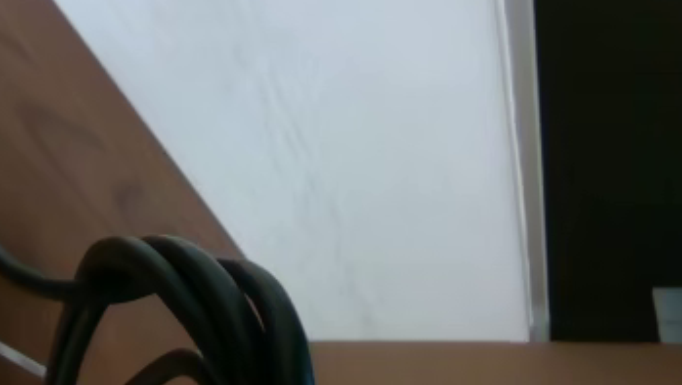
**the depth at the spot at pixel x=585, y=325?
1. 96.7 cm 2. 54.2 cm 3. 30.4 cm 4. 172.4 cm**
1

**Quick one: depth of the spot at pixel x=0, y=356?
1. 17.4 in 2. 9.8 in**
1

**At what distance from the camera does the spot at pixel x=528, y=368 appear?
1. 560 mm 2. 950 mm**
2

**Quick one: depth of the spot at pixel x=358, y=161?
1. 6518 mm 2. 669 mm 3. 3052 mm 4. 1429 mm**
2

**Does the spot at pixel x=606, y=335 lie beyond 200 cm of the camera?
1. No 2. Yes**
1

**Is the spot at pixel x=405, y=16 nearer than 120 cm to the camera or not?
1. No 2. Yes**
2

